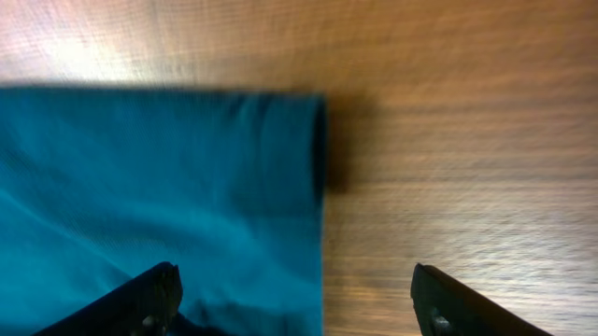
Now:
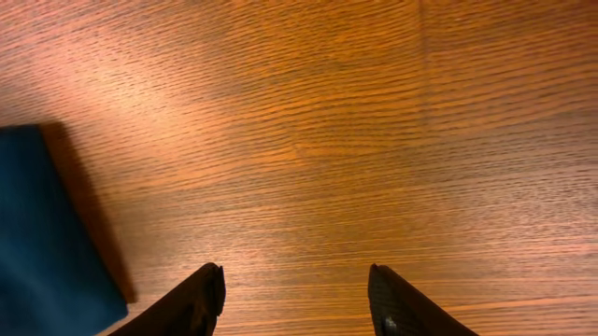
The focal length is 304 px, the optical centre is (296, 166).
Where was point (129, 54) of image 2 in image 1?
out of view
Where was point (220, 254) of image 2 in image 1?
out of view
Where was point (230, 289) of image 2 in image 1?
out of view
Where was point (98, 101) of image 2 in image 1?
out of view
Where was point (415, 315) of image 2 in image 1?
on the gripper
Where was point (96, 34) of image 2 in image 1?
out of view
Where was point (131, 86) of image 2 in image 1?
out of view
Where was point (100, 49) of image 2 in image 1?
out of view
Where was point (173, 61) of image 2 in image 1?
out of view
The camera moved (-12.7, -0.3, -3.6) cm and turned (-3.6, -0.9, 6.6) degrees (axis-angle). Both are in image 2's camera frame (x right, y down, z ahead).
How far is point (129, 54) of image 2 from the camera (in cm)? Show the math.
Same point in image 1: out of view, so can't triangulate
Depth ≈ 17.5 cm
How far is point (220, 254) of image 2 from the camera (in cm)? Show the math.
Same point in image 1: out of view, so can't triangulate
Depth ≈ 21.4 cm
